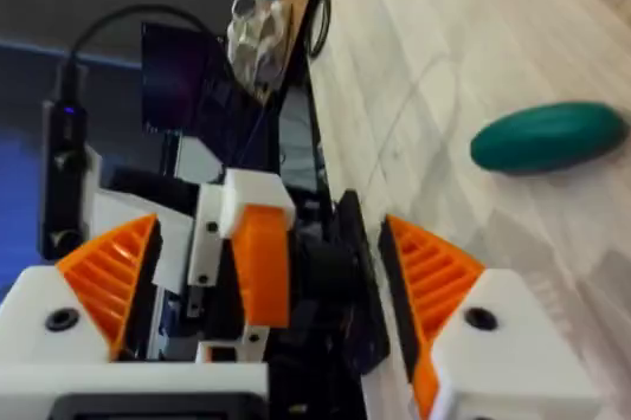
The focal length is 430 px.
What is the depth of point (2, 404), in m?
0.12
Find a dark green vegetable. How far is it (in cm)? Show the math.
Pixel: (547, 135)
Edges: (543, 106), (554, 169)
Size in pixels = sqrt((554 - 543)^2 + (169 - 106)^2) = 64 px
Actual size: about 3.5 cm
Depth = focal length * actual size / size in pixels = 430 * 3.5 / 64 = 23.5 cm
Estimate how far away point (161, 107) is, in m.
1.98
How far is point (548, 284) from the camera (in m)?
0.24
